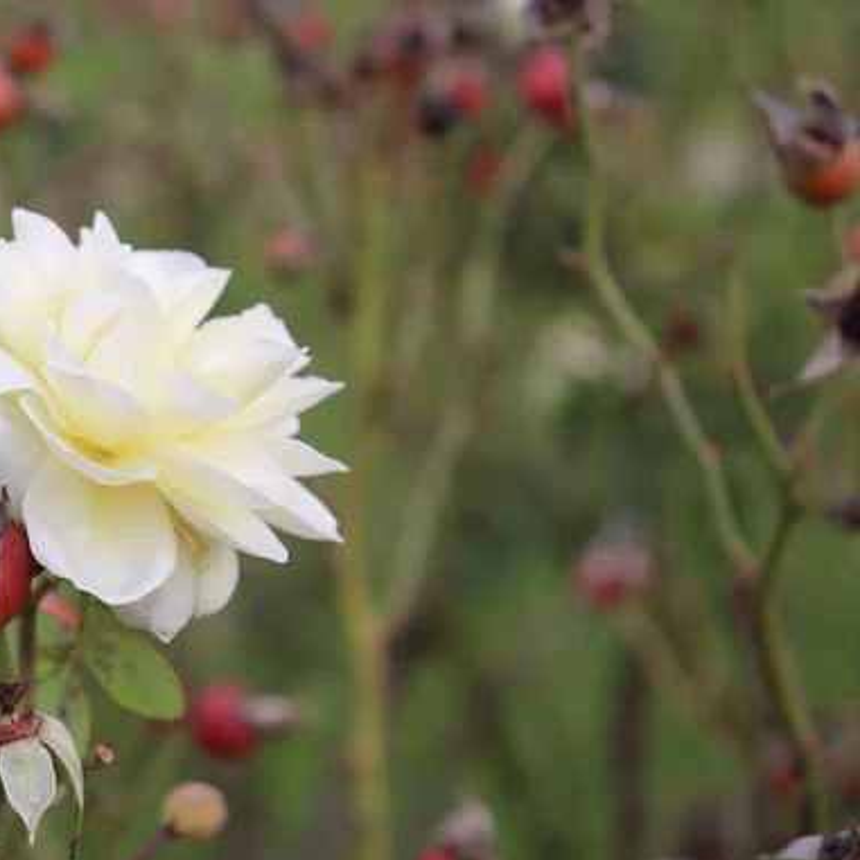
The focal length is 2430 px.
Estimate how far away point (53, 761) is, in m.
0.293
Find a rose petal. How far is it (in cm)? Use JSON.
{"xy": [100, 533], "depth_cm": 30.4}
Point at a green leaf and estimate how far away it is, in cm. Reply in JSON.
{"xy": [136, 676], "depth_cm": 33.2}
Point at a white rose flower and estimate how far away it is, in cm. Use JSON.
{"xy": [125, 414], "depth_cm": 30.2}
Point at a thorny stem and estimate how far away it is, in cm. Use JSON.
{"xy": [642, 335], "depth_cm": 41.9}
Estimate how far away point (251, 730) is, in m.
0.449
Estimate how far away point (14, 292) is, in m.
0.312
